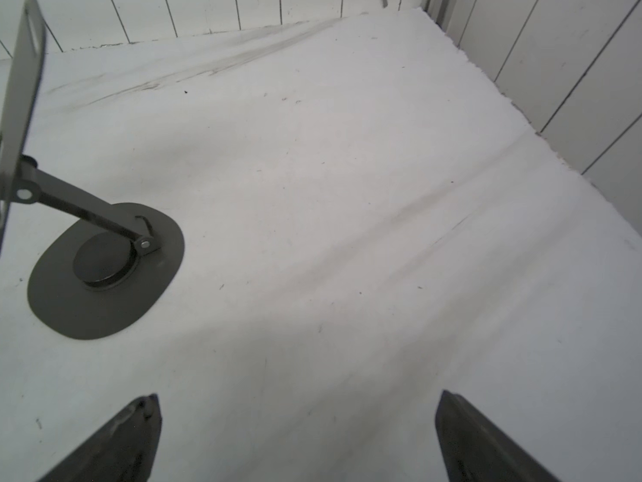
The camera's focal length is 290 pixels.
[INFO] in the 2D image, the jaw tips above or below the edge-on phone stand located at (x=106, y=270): below
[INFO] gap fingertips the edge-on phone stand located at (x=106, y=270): 14 centimeters
